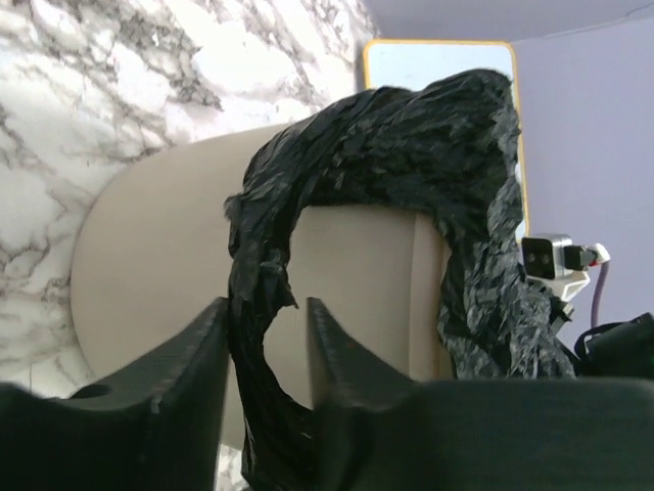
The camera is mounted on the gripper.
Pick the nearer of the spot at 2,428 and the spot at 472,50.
the spot at 2,428
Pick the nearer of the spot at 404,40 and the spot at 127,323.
the spot at 127,323
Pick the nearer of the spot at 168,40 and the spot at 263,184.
the spot at 263,184
